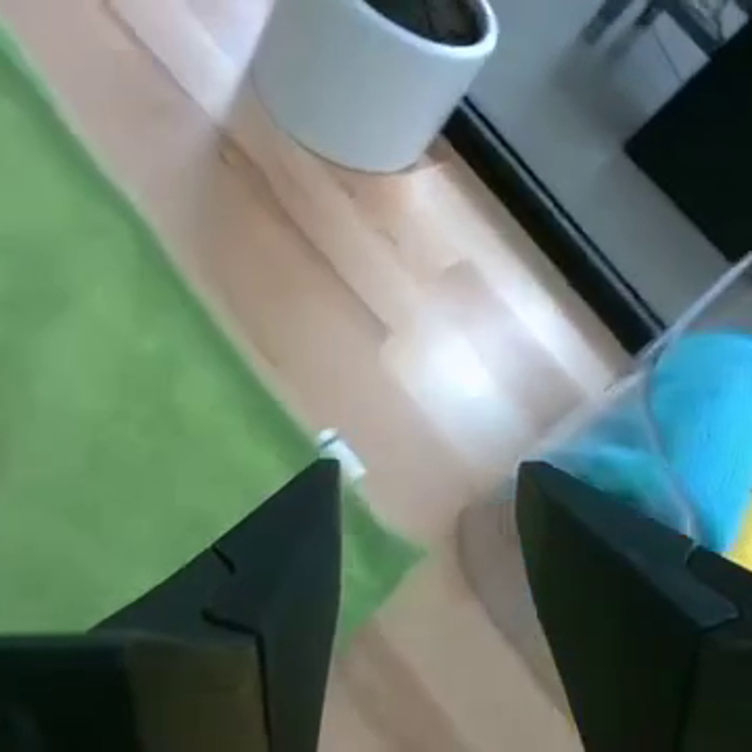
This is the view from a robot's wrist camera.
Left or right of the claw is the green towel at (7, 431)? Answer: Left.
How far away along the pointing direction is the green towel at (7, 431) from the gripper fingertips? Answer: Approximately 0.086 m.
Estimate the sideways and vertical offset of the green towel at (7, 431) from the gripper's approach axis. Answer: Left 0.122 m and down 0.030 m.
